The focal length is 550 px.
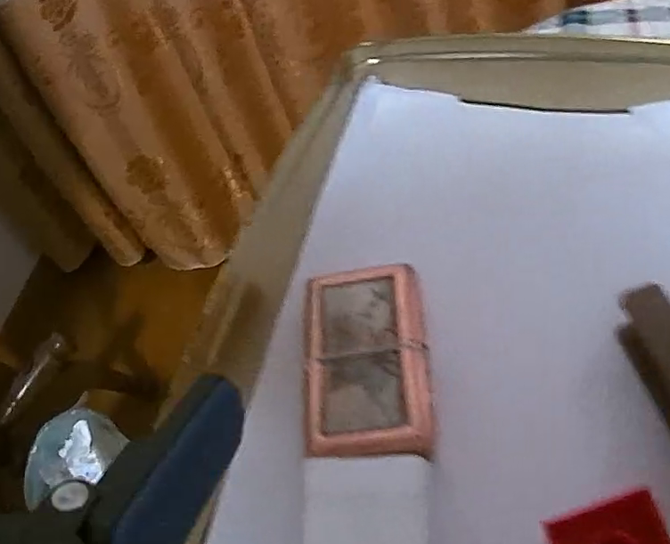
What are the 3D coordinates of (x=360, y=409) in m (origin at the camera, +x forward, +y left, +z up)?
(0.174, -0.007, -0.044)

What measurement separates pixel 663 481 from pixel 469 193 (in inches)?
5.82

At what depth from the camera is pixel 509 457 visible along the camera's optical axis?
0.542 feet

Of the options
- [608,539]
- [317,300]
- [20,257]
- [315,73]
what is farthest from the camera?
[20,257]

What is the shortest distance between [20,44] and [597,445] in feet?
3.116

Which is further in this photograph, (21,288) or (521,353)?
(21,288)

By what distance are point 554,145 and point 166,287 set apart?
1.040m

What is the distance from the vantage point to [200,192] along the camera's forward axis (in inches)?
39.07

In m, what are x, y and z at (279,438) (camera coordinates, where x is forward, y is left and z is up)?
(0.194, 0.022, -0.061)

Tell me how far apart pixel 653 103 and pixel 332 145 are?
16.5cm

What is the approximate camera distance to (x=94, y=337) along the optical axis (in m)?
1.158

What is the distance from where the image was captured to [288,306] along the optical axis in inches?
8.93

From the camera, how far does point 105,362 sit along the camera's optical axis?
1106 millimetres

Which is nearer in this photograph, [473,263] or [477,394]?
[477,394]

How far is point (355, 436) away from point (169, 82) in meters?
0.799

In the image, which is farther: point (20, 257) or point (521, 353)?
point (20, 257)

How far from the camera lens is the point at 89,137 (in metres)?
0.875

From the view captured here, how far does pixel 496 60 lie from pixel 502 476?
20.0 centimetres

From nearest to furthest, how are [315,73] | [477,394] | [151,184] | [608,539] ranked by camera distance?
[608,539]
[477,394]
[315,73]
[151,184]

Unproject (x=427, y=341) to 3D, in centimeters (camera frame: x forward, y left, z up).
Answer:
(20.1, -3.4, -2.6)

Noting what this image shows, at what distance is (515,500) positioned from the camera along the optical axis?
0.155 metres

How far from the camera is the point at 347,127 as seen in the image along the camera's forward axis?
0.272m

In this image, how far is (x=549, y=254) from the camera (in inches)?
8.17
